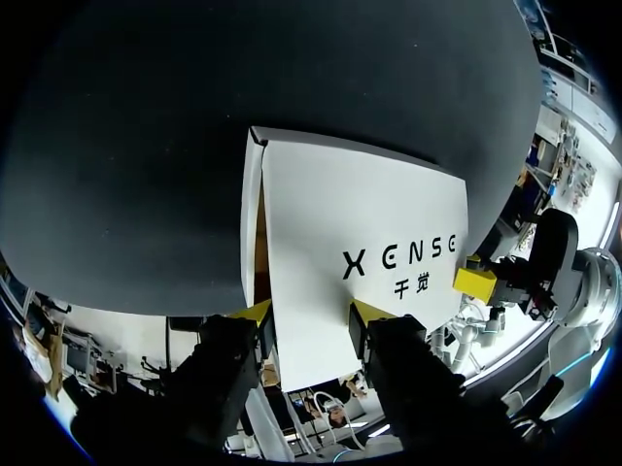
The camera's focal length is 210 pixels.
Input: What's the as-the-crow-flies distance from the lid @ [360, 252] to the surface at [312, 375]? Write numbers in words.
Output: Ten centimetres.
Input: Is the surface at [335, 139] more distant from the camera than 8 centimetres? Answer yes or no.
Output: Yes.
Input: Is the lid @ [360, 252] at less than 6.9 centimetres from the camera? Answer yes or no.
Output: No.
